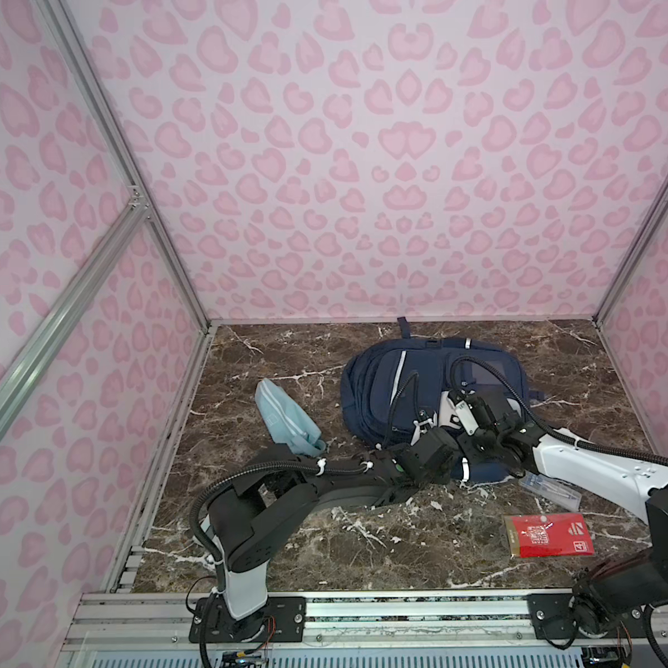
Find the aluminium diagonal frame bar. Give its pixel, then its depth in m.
(135, 209), 0.913 m
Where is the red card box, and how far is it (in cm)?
(529, 536), 83.5 cm
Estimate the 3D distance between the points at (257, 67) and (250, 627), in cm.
97.8
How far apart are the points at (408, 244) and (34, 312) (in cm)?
78.1
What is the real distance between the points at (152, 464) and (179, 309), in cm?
42.3
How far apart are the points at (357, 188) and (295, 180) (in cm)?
14.2
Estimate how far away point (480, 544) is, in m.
0.835
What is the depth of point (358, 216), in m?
1.017
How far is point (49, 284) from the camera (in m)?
0.715
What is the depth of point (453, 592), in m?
0.786
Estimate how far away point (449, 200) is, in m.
0.989
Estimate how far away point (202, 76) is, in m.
0.795
